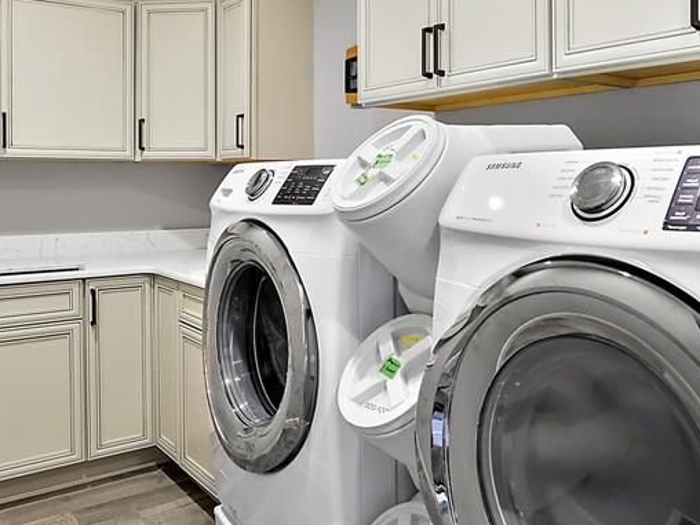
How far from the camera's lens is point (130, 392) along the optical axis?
3.56 metres

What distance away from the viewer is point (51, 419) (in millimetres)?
3391

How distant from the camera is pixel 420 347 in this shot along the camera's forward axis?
1657 millimetres

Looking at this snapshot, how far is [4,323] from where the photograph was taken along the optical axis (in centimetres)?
327

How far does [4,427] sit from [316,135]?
178 cm

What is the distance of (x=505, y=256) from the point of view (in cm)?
117

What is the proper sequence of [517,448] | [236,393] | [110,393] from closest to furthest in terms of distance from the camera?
[517,448] < [236,393] < [110,393]

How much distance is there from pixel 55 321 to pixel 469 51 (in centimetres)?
219

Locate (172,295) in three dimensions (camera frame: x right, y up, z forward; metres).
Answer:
(-0.74, -0.13, 3.34)

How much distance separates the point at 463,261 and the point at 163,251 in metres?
3.21

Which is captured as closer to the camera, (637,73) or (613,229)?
(613,229)

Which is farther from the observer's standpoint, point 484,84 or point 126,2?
point 126,2

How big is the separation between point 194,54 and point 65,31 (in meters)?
0.59

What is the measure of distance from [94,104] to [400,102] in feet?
6.21

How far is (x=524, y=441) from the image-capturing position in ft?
3.93

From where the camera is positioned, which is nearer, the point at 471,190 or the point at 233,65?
the point at 471,190

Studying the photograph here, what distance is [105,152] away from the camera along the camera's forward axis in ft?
12.4

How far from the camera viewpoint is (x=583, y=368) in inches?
42.7

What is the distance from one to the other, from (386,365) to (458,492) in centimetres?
48

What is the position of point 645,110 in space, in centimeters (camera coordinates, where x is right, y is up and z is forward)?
(80, 41, 196)

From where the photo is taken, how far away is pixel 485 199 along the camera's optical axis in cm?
124

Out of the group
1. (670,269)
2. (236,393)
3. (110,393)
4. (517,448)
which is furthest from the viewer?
(110,393)

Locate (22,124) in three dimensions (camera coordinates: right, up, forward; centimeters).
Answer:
(-147, 64, 355)
